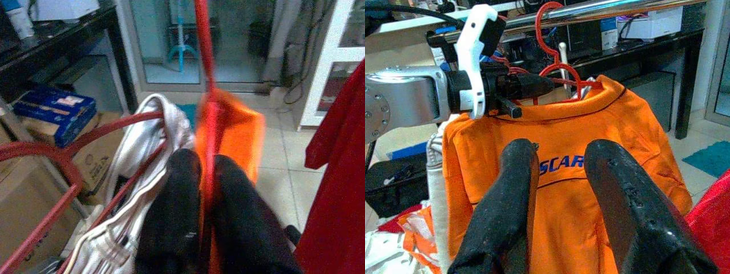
How far does point x=111, y=225 lie from the point of view of this shot in centimeters? Round it.
=> Close to 20 centimeters.
What's the 3D distance point x=115, y=262 to the white garment at x=149, y=172 in centimeters? Round it.
=> Around 8 centimeters, point to point.
Is point x=223, y=161 out past 4 centimeters from the camera? Return a boolean.
=> True
Tell me which of point x=92, y=158 and the white garment at x=149, y=172 sits nearer to the lens.
=> The closer one is the white garment at x=149, y=172.
Compute the depth of point x=20, y=8 in camera coordinates. In centimeters, please. Round it.
=> 76 centimeters or so.
how far away is point x=285, y=18 from the camera in this shot
In centimeters, please. Round it.
=> Somewhere near 117 centimeters.
Point x=282, y=190 — depth in centimeters? Round it.
=> Roughly 96 centimeters from the viewpoint.
